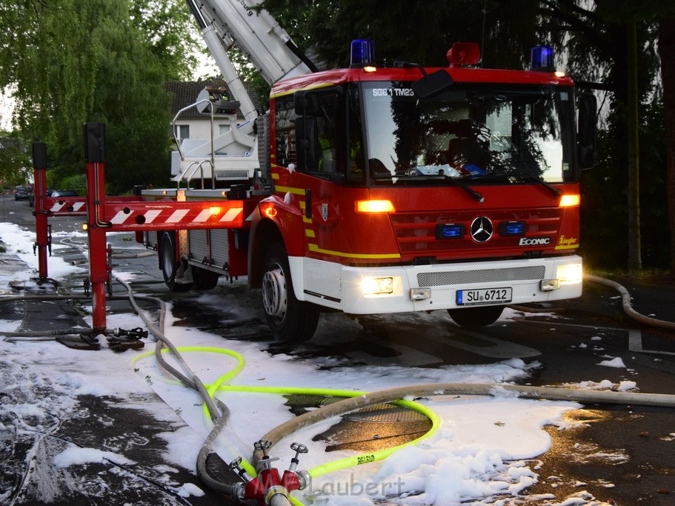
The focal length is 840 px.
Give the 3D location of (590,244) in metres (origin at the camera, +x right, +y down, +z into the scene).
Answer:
(4.95, -0.16, 16.52)

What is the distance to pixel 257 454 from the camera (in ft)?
14.4

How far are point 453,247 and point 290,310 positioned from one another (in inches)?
69.2

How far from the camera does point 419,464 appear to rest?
4568 millimetres

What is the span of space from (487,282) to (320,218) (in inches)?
60.4

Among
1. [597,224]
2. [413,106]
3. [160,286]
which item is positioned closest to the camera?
[413,106]

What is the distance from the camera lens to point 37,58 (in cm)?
1367

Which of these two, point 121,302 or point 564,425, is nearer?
point 564,425

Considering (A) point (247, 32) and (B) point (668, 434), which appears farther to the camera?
(A) point (247, 32)

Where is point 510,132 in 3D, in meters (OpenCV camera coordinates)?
(1.49, -1.04, 7.30)

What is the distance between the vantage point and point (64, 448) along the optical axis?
16.4 feet

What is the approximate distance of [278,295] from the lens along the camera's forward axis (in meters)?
8.13

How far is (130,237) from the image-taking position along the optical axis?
24.8 meters

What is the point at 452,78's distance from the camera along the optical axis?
23.1ft

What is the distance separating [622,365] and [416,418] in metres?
2.38

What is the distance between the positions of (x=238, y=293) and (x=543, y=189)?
5.76 m

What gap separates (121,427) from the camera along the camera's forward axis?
5.49m

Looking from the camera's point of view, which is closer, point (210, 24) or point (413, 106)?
point (413, 106)

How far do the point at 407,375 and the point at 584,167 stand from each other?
2.61m

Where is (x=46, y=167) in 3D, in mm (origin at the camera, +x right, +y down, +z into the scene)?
(-4311, -1273, 12438)

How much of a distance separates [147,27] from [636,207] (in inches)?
2010

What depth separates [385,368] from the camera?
7.13 m

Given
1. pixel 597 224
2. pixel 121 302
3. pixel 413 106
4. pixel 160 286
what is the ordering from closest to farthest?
1. pixel 413 106
2. pixel 121 302
3. pixel 160 286
4. pixel 597 224
